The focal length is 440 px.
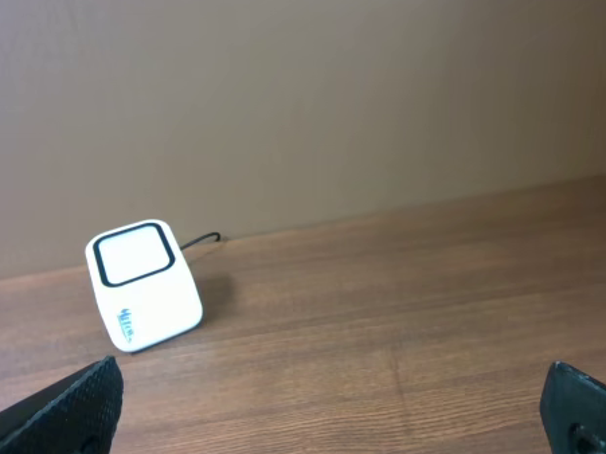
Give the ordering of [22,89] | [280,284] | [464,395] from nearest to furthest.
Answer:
1. [464,395]
2. [280,284]
3. [22,89]

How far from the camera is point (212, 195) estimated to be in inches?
24.71

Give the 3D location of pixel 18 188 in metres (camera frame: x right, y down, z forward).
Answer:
(-0.382, -0.052, 0.609)

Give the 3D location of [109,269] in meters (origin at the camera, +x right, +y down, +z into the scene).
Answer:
(-0.196, 0.043, 0.457)

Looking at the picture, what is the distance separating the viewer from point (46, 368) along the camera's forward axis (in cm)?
44.2

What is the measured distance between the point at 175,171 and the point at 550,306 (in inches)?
19.09

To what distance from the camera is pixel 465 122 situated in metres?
0.602

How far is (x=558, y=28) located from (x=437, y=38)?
6.59 inches

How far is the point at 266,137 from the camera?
597mm

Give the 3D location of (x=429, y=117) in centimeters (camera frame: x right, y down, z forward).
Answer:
(17.7, -15.3, 59.6)

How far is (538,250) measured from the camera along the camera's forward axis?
48.3 centimetres

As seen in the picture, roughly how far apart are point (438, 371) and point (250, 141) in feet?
1.271

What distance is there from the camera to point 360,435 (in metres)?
0.307

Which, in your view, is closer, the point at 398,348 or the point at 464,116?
the point at 398,348

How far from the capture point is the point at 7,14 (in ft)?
1.711

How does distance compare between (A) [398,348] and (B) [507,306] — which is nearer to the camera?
(A) [398,348]

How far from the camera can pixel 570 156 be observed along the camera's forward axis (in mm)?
630

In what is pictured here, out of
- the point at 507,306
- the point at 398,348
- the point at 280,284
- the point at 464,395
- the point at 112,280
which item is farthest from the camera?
the point at 280,284

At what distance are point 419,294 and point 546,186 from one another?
34.8 cm

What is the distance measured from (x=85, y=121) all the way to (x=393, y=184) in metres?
0.423

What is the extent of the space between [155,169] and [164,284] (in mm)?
223

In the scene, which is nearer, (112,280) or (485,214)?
(112,280)

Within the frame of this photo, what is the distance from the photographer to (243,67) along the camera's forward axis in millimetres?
558
